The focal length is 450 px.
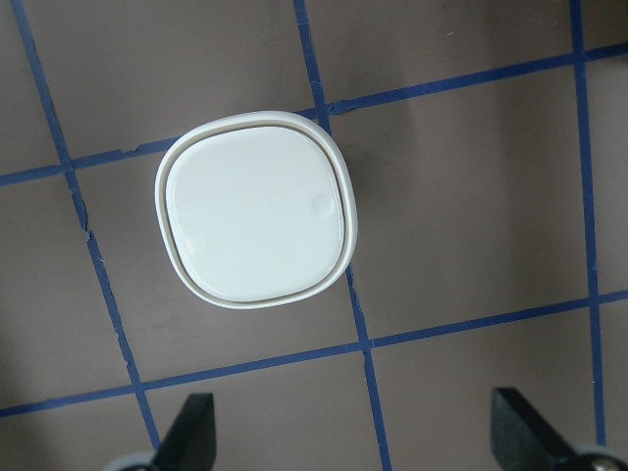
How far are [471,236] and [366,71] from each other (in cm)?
18.7

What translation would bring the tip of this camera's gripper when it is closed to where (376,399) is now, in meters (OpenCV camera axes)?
(0.050, 0.119, 0.326)

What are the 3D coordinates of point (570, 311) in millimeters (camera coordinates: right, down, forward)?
(257, 81, 464)

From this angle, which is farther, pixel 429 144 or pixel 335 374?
pixel 335 374

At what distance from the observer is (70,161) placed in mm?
419

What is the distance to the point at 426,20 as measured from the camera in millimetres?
396

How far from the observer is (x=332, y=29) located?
397 mm

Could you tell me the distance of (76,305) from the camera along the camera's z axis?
455 mm

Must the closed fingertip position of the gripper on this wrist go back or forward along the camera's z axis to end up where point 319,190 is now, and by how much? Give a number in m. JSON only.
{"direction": "forward", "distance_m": 0.137}

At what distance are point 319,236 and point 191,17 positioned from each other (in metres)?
0.237

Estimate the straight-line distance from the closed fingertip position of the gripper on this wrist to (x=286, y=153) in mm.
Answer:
175

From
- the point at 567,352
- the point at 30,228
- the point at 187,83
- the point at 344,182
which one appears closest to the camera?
the point at 344,182

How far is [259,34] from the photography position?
39.7 centimetres

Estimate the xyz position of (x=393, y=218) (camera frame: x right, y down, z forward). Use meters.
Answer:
(0.071, -0.014, 0.438)

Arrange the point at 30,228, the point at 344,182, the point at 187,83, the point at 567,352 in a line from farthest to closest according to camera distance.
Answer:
the point at 567,352 → the point at 30,228 → the point at 187,83 → the point at 344,182

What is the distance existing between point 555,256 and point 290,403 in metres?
0.311

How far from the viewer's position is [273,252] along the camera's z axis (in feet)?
1.001

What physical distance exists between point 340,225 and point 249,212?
0.061 metres

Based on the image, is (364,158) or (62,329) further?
(62,329)

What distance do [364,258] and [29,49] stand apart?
35.6 centimetres

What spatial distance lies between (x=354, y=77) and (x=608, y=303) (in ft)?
1.128

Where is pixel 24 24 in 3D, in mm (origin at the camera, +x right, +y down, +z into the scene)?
(-258, -182, 391)

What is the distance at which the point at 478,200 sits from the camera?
43.5 centimetres

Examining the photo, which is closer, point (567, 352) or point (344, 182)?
point (344, 182)

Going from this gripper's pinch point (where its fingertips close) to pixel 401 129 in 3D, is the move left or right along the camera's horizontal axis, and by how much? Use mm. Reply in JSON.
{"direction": "right", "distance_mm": 65}

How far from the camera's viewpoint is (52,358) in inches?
18.46

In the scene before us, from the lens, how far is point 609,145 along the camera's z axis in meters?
0.424
